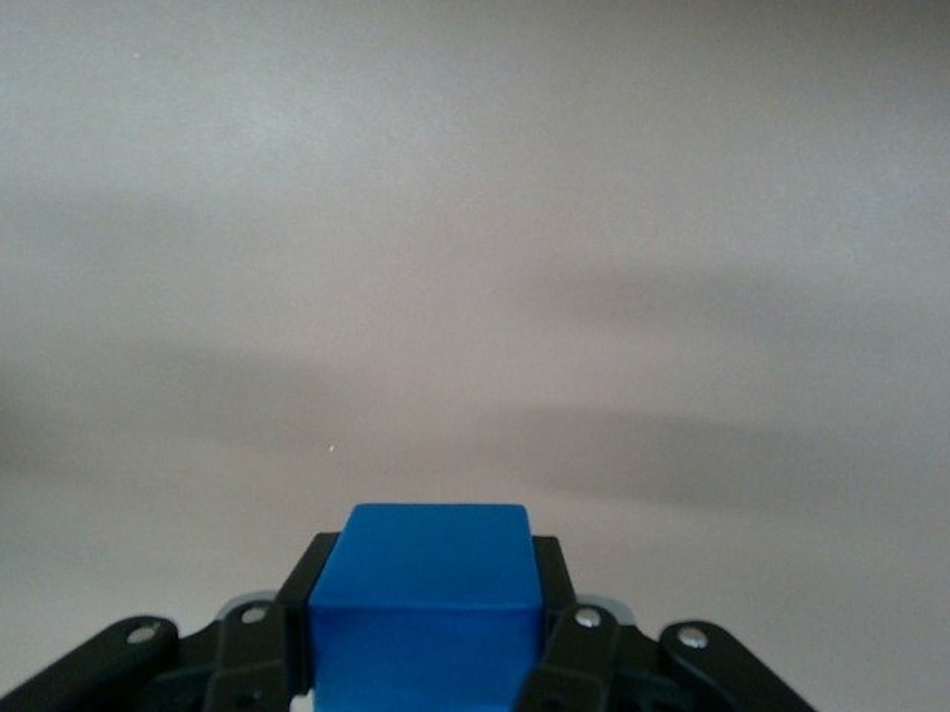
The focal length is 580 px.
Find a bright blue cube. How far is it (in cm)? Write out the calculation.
Location: (423, 602)
Opposite edges: (309, 608), (542, 608)
Size in pixels = 542 − 309 = 233 px
Physical size ≈ 4.8 cm
Distance from the camera = focal length × physical size ÷ size in pixels = 580 × 4.8 ÷ 233 = 11.9 cm
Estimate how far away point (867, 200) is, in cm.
30.8
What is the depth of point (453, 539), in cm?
14.3
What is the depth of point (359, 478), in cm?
37.3
